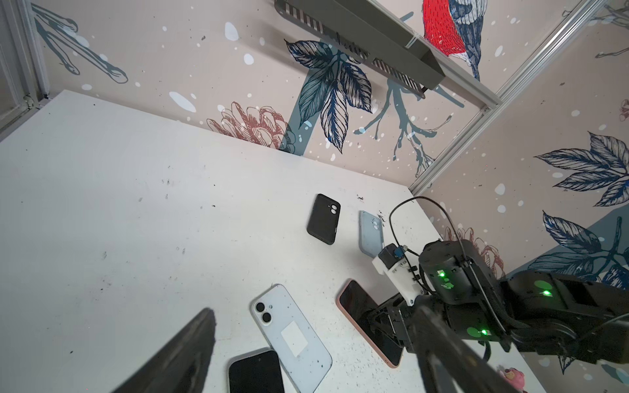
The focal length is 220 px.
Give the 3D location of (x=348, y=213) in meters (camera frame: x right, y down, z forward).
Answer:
(0.106, 0.059, 0.653)

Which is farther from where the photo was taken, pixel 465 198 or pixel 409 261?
pixel 465 198

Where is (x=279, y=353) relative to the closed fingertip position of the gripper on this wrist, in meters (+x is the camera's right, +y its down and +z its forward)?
(-0.049, 0.177, 0.239)

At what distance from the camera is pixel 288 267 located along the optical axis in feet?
1.442

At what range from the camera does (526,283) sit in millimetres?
275

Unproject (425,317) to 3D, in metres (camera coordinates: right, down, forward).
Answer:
(0.044, 0.046, 0.086)

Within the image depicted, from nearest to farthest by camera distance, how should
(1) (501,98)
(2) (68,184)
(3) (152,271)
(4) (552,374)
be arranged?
(3) (152,271) → (2) (68,184) → (4) (552,374) → (1) (501,98)

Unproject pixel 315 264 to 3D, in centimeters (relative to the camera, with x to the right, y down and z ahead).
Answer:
(0.5, 14.7, 47.5)

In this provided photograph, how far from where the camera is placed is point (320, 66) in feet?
1.959

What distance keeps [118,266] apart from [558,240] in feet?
3.190

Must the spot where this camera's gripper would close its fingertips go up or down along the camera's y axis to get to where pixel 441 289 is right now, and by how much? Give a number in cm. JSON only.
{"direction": "down", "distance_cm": 7.1}

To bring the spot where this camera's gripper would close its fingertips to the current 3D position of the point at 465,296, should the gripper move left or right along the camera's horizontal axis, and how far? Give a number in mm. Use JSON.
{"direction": "right", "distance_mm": 197}

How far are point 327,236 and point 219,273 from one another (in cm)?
25.7

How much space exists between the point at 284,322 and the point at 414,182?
2.767 ft

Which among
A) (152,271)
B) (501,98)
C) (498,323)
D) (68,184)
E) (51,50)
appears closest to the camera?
(498,323)

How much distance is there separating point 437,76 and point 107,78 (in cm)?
74.8

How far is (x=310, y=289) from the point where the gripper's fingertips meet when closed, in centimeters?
35.8

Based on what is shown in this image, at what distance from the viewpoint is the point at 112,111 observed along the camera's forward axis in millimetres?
501

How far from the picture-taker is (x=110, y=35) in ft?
1.490

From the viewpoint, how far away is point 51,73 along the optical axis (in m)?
0.468

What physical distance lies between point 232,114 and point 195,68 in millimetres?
129

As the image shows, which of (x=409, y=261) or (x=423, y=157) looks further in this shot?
(x=423, y=157)

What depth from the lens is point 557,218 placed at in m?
0.597

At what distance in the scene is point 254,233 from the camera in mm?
455

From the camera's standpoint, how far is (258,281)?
39.5 centimetres

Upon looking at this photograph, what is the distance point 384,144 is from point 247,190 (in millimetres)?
537
